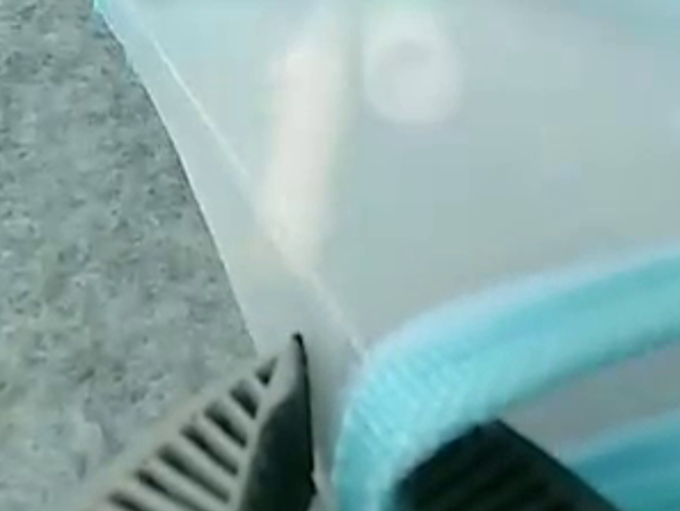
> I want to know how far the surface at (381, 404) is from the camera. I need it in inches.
approx. 4.3 inches
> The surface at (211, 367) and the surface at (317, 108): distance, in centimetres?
approx. 5.7 centimetres
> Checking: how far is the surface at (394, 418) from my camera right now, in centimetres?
approx. 10.8 centimetres
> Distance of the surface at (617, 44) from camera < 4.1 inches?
no
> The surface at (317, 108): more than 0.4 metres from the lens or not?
no
